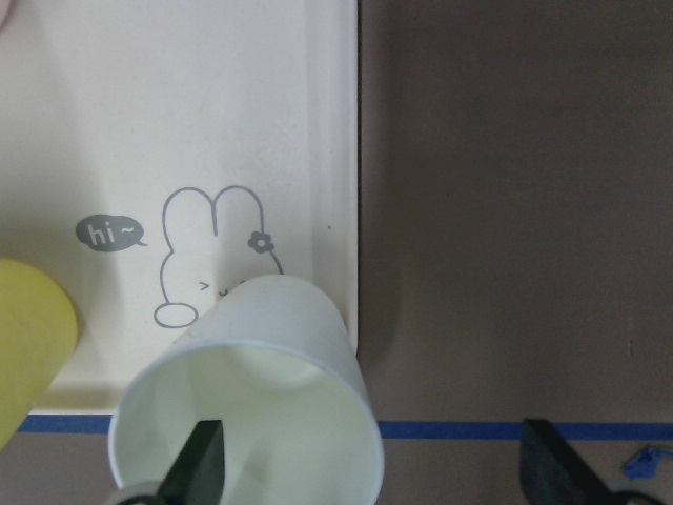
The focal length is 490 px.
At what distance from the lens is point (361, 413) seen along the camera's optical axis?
0.154m

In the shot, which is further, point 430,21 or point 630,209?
point 630,209

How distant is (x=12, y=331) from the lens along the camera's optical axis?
0.167 meters

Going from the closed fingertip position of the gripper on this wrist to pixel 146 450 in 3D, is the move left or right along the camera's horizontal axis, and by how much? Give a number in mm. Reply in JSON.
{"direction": "left", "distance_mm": 71}

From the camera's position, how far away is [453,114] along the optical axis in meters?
0.192

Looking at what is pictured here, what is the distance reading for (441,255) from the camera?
0.686 ft

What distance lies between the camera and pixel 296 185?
19.8 cm

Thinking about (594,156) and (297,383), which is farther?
(297,383)

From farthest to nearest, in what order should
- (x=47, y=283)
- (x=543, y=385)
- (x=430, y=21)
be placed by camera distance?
1. (x=543, y=385)
2. (x=47, y=283)
3. (x=430, y=21)

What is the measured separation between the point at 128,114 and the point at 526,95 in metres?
0.155

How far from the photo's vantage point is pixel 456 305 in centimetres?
21.6

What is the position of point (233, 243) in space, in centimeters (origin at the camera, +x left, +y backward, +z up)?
(4.4, -20.6, 0.5)

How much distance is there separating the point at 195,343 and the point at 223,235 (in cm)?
8.0

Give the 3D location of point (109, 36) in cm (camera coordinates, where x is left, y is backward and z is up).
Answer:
(8.6, -18.2, 8.2)

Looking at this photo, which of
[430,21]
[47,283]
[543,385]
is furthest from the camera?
[543,385]

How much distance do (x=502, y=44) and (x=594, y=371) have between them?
15.1cm

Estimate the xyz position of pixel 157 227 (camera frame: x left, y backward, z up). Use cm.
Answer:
(7.6, -20.4, 1.1)

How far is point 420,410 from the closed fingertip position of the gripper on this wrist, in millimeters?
78

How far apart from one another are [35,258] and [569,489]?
213 millimetres

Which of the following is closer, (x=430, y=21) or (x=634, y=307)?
(x=430, y=21)

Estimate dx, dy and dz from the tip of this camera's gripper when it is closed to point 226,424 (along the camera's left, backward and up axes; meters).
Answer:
(0.057, -0.033, -0.010)

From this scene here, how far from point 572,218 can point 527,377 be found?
7.6 centimetres

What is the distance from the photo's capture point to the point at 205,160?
0.642 ft

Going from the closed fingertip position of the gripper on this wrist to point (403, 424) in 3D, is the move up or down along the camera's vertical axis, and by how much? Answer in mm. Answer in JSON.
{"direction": "down", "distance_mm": 24}

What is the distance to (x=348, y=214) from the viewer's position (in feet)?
0.658

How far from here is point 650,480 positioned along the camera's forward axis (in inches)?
9.61
